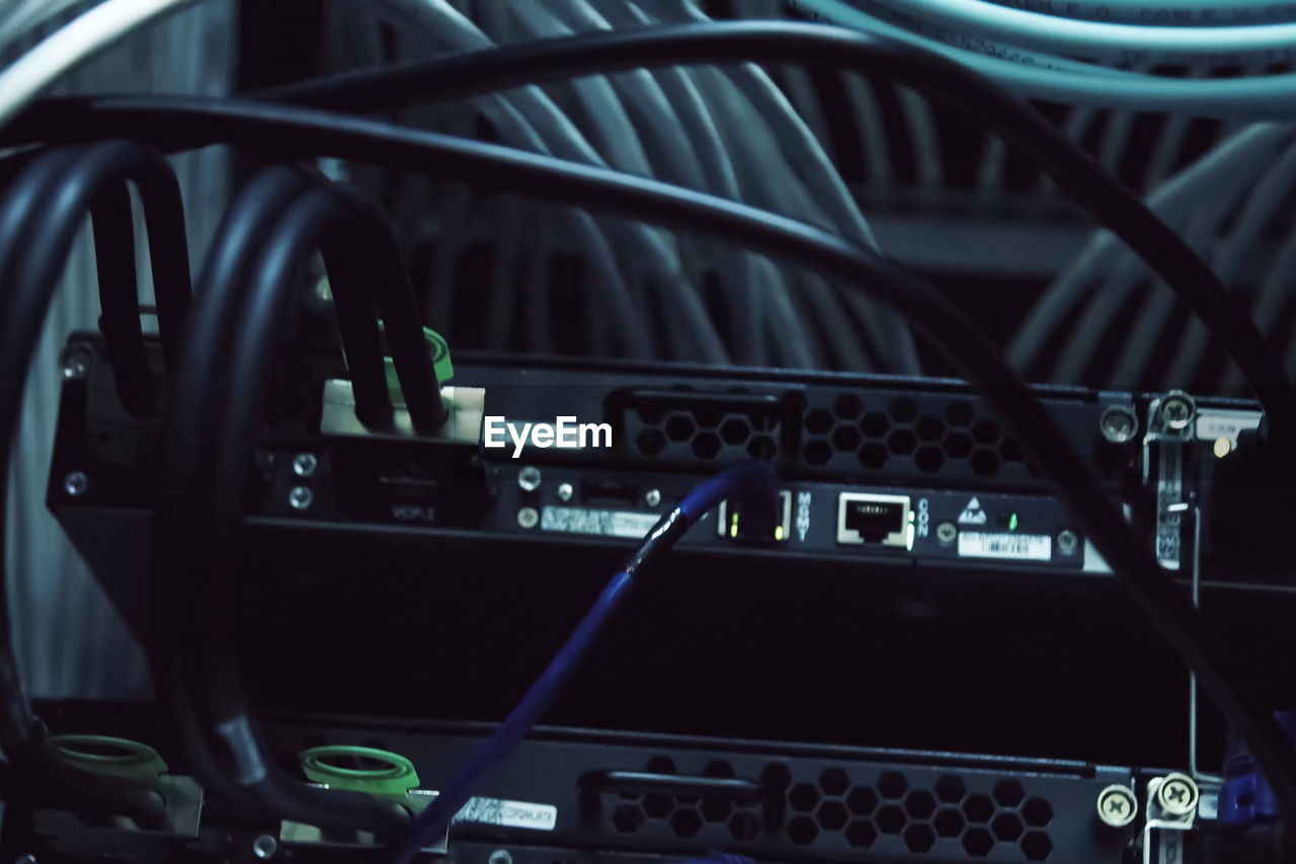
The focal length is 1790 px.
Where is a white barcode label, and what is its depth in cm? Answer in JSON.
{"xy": [597, 522], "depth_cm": 42.9}
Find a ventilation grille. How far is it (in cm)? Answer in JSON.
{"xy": [856, 814], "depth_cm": 42.9}
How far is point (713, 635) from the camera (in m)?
0.468
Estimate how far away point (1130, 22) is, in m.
0.471
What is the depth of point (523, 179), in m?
0.377
